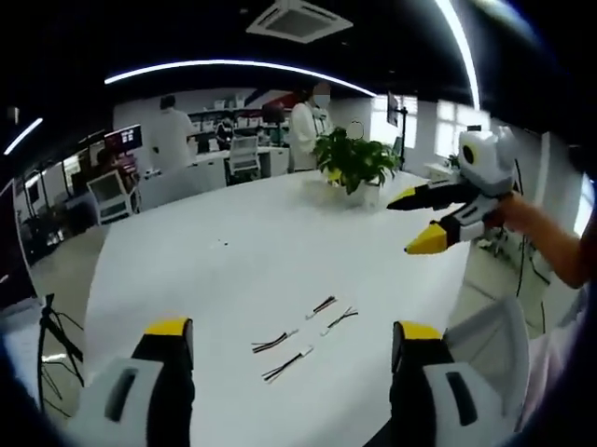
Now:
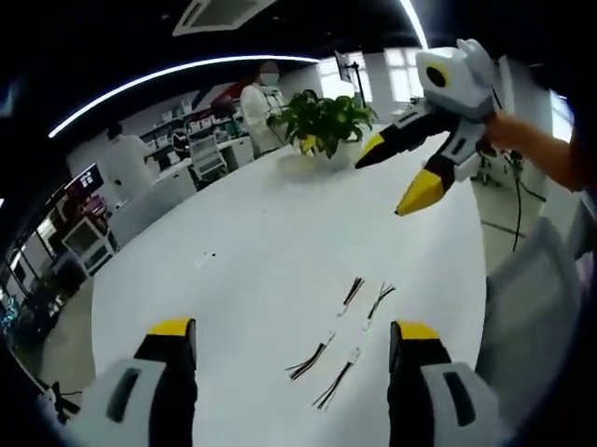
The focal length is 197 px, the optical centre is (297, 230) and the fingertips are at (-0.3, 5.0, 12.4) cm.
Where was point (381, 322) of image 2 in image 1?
[336, 334]
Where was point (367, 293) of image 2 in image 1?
[334, 310]
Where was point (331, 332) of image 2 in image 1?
[295, 328]
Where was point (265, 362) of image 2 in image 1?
[238, 334]
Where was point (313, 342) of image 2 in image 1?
[279, 329]
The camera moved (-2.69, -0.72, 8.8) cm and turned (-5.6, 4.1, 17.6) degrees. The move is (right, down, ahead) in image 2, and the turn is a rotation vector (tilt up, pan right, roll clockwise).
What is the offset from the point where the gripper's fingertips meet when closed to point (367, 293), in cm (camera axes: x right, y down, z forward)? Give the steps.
Same point in image 1: (334, 310)
Lens distortion: small
Corrected for the turn = (334, 310) rotated by (5.6, -4.1, -17.6) degrees = (337, 276)
Disparity in x = 337 − 367 = -30 px
Pixels from centre = 337 − 297 = 40 px
Depth = (focal length × move right − pixels from centre × move ahead) ÷ disparity = (197 × (-2.69) − 40 × 8.8) ÷ (-30) = (-529.93 − 352) ÷ (-30) = -881.93 ÷ (-30) = 29.4 cm
Right of the camera ≈ 11.3 cm
Down from the camera ≈ 10.3 cm
From the fingertips = (right, down, depth) − fingertips = (11.3, 10.3, 29.4) − (-0.3, 5.0, 12.4) = (11.6, 5.3, 17.0) cm
Between the fingers? no
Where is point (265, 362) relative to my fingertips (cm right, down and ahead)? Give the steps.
Same point in image 1: (238, 334)
Lens distortion: too large to triangulate
Depth ≈ 23.8 cm
Right of the camera ≈ -4.7 cm
Down from the camera ≈ 19.4 cm
From the fingertips = (right, down, depth) − fingertips = (-4.7, 19.4, 23.8) − (-0.3, 5.0, 12.4) = (-4.4, 14.4, 11.4) cm
Between the fingers? no
